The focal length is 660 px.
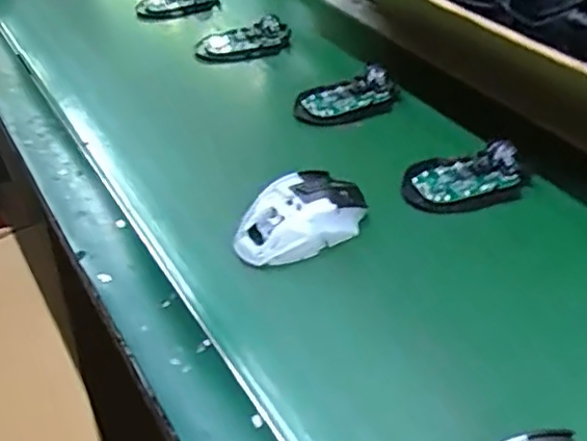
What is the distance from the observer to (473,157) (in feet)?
1.927

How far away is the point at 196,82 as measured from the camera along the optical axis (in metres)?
1.037

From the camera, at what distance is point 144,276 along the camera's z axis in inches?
19.94

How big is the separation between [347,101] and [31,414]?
0.429 metres

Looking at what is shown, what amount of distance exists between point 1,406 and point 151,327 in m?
0.264

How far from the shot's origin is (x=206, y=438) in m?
0.401

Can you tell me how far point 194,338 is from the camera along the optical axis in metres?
0.457

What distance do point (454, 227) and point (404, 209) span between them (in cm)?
4.5

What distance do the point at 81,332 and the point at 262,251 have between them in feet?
1.139

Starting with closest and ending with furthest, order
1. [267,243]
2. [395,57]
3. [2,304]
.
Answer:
1. [267,243]
2. [2,304]
3. [395,57]

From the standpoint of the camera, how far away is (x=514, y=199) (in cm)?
56.5

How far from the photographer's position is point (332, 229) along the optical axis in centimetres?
51.7

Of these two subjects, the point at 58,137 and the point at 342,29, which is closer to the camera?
the point at 58,137

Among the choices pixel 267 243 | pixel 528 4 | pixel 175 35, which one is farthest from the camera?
pixel 175 35

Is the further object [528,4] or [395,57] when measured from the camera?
[395,57]

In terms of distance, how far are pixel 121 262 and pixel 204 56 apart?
1.206ft

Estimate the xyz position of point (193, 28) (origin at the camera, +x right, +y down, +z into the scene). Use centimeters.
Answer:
(-13.5, -25.9, 89.1)

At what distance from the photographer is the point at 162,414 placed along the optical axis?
41.7 cm

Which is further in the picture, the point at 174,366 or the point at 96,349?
the point at 96,349

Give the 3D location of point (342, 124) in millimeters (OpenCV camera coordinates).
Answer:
(49, -97, 666)

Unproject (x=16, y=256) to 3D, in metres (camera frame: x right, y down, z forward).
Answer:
(-0.312, 0.040, 0.743)

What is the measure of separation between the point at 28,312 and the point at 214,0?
0.486m

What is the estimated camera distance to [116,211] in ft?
1.851
